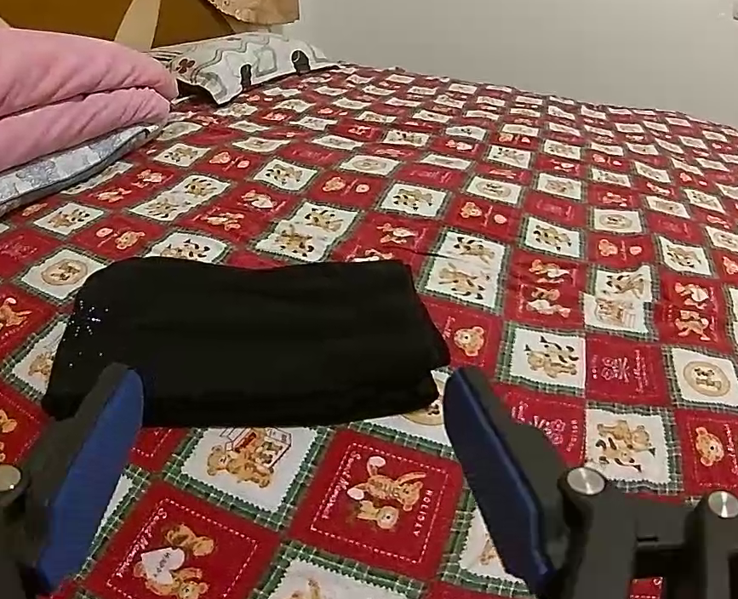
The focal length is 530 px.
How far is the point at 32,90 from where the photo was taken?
1.889ft

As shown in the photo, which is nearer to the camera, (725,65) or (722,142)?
(722,142)

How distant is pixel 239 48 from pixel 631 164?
938mm

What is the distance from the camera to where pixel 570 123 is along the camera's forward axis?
3.759 feet

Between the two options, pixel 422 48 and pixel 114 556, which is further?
pixel 422 48

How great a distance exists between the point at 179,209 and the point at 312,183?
196 millimetres

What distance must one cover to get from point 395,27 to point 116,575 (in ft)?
7.859

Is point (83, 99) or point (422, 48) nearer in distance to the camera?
point (83, 99)

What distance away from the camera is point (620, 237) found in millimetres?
667

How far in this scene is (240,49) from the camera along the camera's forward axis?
114.6cm

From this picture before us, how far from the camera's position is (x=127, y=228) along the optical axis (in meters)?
0.582

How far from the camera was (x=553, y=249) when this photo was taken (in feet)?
2.089

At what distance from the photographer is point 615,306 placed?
534mm

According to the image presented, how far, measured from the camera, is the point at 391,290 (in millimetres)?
436

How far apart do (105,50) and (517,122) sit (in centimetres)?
85.7

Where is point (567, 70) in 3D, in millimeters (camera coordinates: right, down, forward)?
(928, -988, 2079)

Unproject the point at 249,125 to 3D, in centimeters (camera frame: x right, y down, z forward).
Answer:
(-22.8, -33.7, 95.8)

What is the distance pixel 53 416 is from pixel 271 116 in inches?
32.49

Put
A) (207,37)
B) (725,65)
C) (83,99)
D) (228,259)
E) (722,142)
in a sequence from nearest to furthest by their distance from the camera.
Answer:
(228,259) < (83,99) < (722,142) < (207,37) < (725,65)

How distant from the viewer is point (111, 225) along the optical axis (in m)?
0.588

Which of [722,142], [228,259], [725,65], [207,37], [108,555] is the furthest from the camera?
[725,65]

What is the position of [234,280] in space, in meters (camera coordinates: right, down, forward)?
(-0.116, -0.016, 0.442)

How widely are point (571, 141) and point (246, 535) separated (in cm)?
97.2
